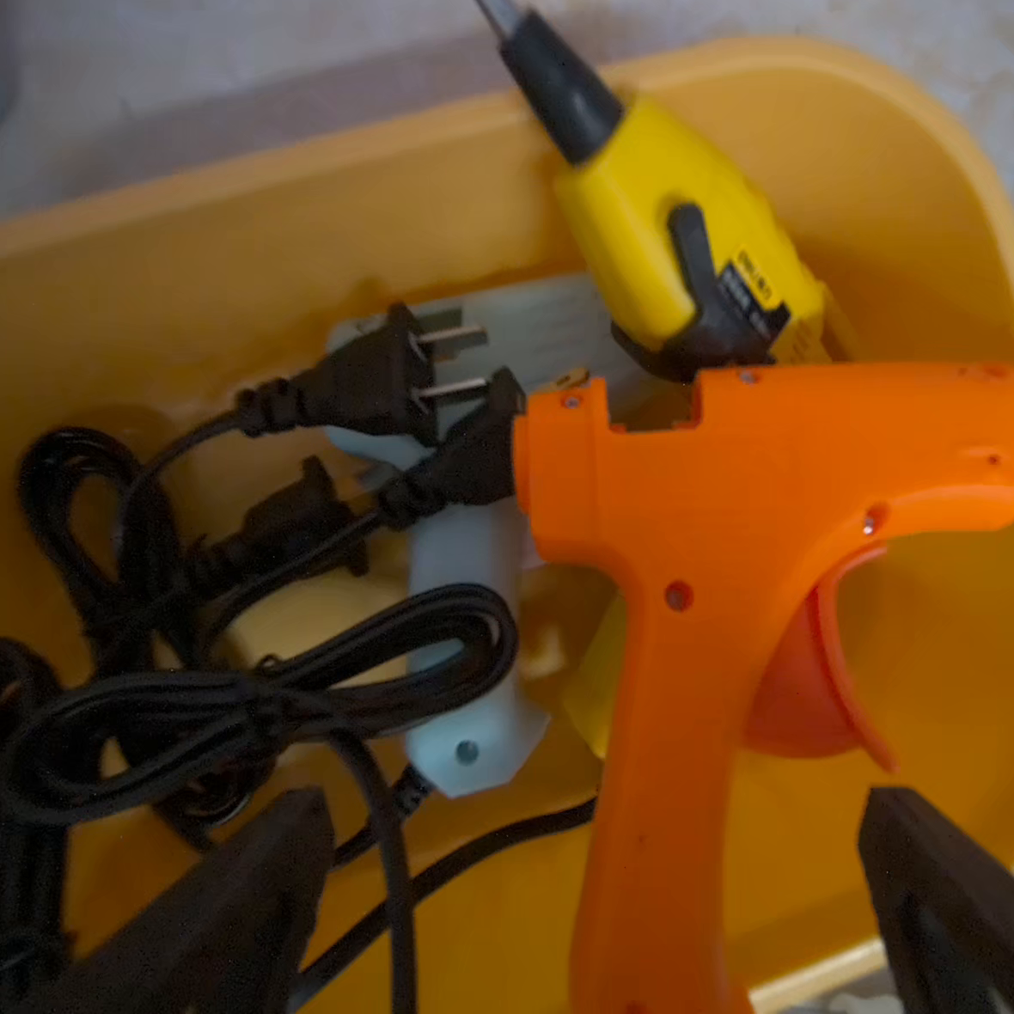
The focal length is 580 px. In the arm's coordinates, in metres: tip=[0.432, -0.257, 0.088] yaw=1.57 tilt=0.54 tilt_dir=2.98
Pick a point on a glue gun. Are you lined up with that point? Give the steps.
Glue gun: pixel (821, 461)
Spot straight below the gripper: (592, 819)
Offset right in the image ≈ 0.037 m
Offset up in the image ≈ 0.055 m
Image right, in the arm's axes = (cos(yaw), sin(yaw)) = (cos(1.57), sin(1.57)) = (0.001, 1.000)
Image up, in the arm's axes = (-sin(yaw), cos(yaw)) = (-1.000, 0.001)
Move = offset right × image right + offset up × image up = 0.037 × (0.001, 1.000) + 0.055 × (-1.000, 0.001) = (-0.055, 0.037) m
Target = tip + move = (0.432, -0.257) + (-0.055, 0.037) = (0.377, -0.220) m
Length of the move = √((-0.055)² + 0.037²) = 0.066 m
Lined up (within 0.02 m)? 0.066 ≥ 0.02, so no
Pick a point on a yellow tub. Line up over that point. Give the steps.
Yellow tub: pixel (106, 310)
Spot straight below the gripper: (592, 819)
Offset right in the image ≈ -0.096 m
Offset up in the image ≈ 0.086 m
Image right, in the arm's axes = (cos(yaw), sin(yaw)) = (cos(1.57), sin(1.57)) = (0.001, 1.000)
Image up, in the arm's axes = (-sin(yaw), cos(yaw)) = (-1.000, 0.001)
Move = offset right × image right + offset up × image up = -0.096 × (0.001, 1.000) + 0.086 × (-1.000, 0.001) = (-0.086, -0.096) m
Target = tip + move = (0.432, -0.257) + (-0.086, -0.096) = (0.346, -0.353) m
Length of the move = √((-0.086)² + (-0.096)²) = 0.129 m
Already lined up (within 0.02 m)? 0.129 ≥ 0.02, so no
